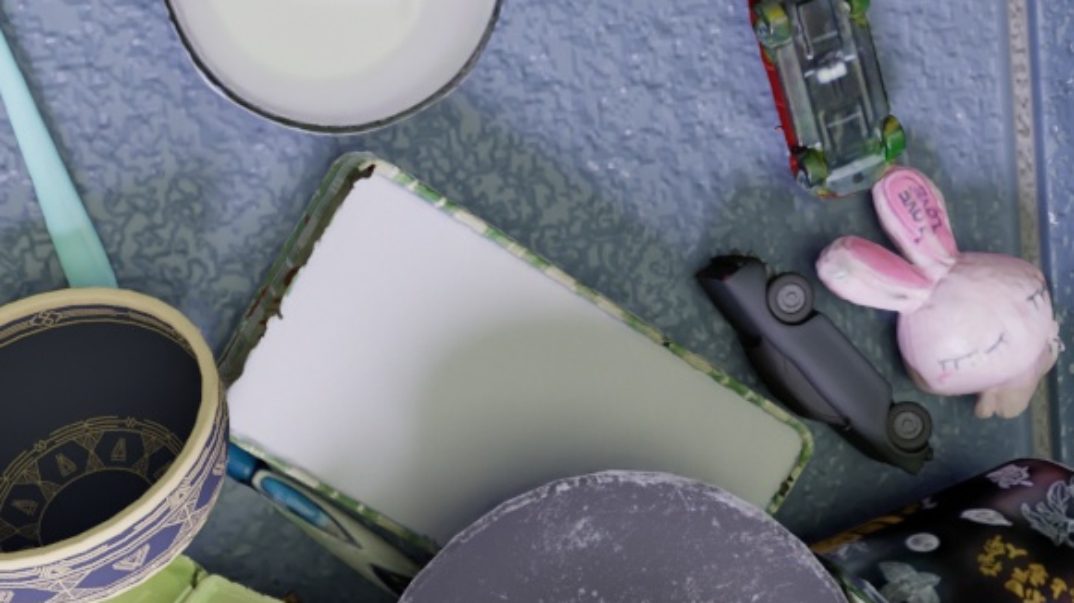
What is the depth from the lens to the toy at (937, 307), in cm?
65.2
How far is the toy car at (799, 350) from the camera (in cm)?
64.4
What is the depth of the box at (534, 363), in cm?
62.1
